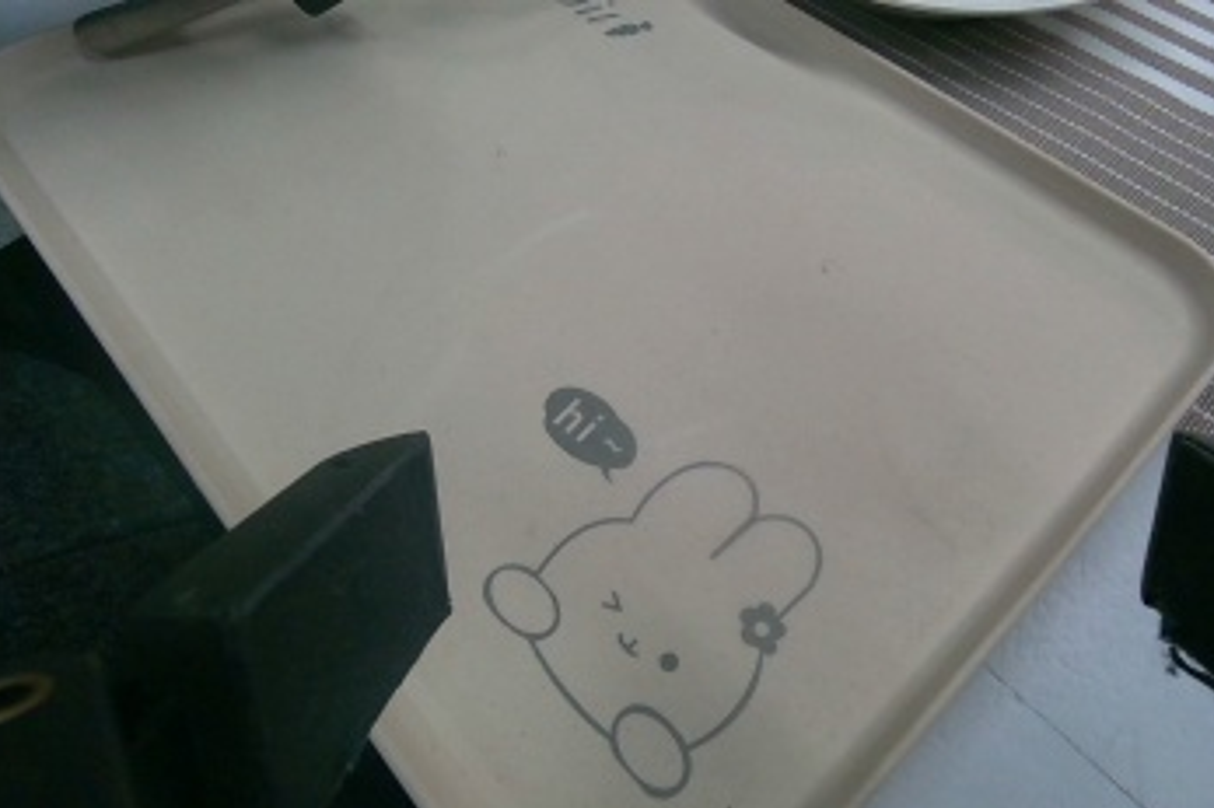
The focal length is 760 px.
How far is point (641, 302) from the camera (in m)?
0.236
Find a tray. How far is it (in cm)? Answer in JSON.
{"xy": [792, 351], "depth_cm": 22.9}
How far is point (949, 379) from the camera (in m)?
0.225
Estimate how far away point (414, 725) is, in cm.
16.8
